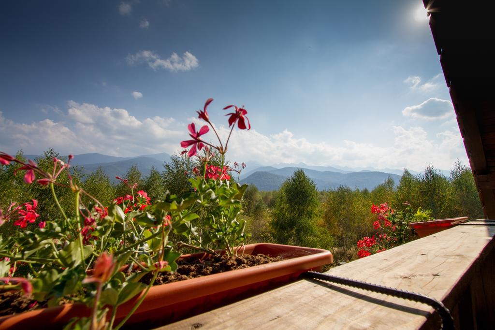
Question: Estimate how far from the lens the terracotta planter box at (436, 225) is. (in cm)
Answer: 130.2 centimetres

